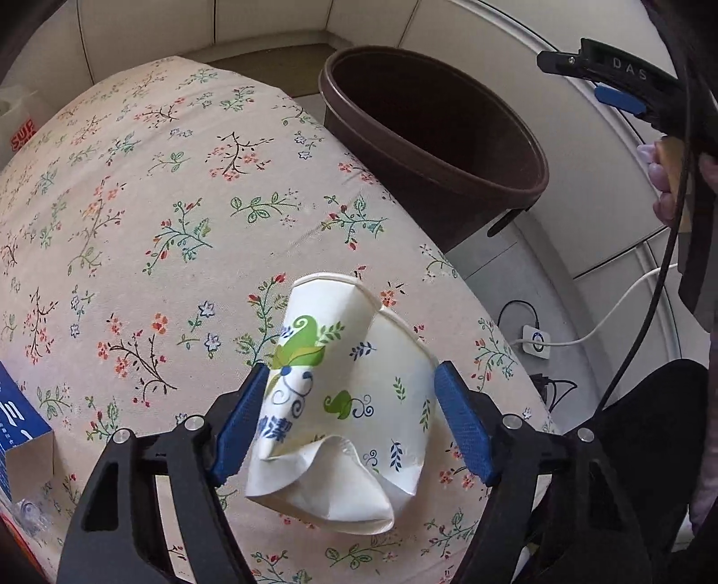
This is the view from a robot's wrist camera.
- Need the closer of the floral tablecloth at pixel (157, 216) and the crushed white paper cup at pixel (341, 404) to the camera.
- the crushed white paper cup
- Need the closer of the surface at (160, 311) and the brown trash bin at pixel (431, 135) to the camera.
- the surface at (160, 311)
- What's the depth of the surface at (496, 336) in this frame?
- 17.5 centimetres
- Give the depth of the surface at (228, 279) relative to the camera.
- 14.5 centimetres
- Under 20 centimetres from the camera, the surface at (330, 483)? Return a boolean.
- true
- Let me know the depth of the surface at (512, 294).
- 53.4 centimetres
